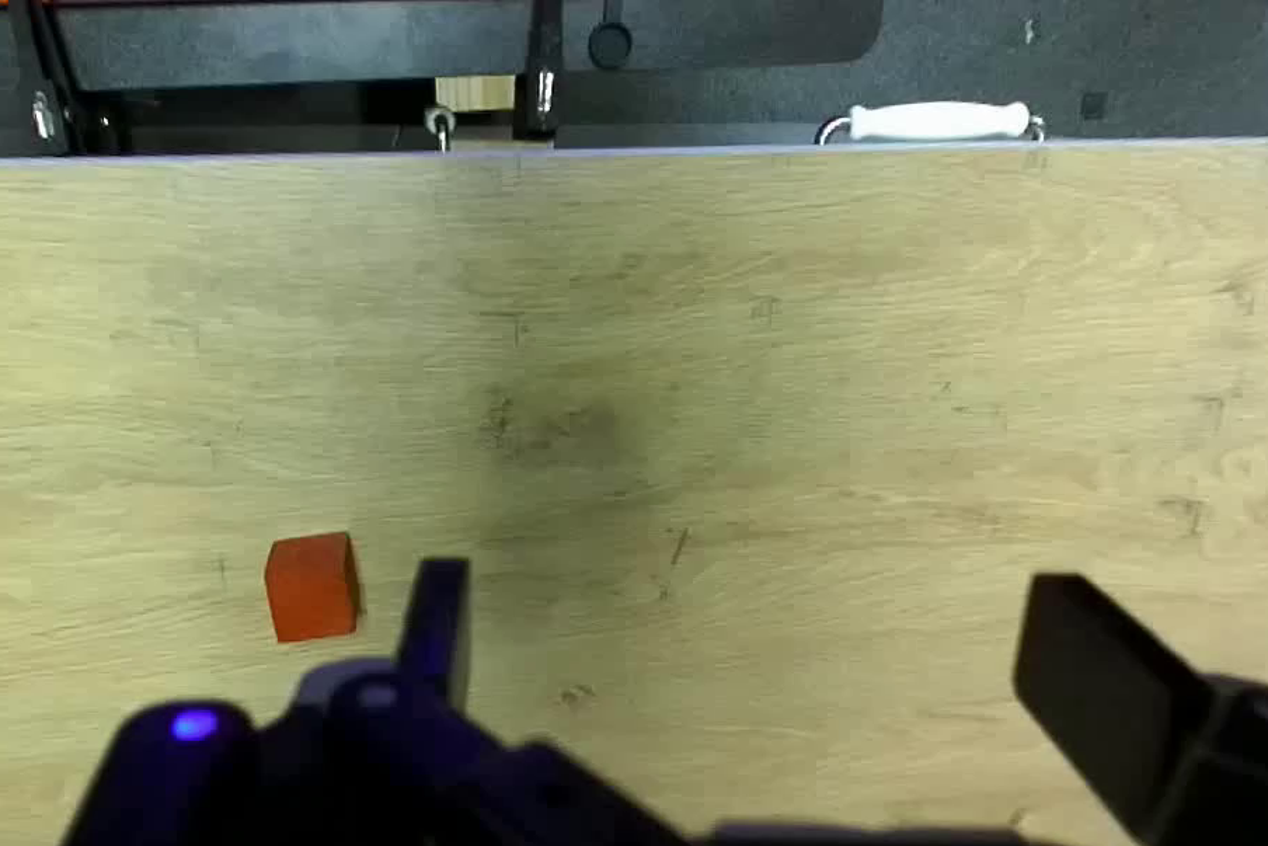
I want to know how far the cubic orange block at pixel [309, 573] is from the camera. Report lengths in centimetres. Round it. 51
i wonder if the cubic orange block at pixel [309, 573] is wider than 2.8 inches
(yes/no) no
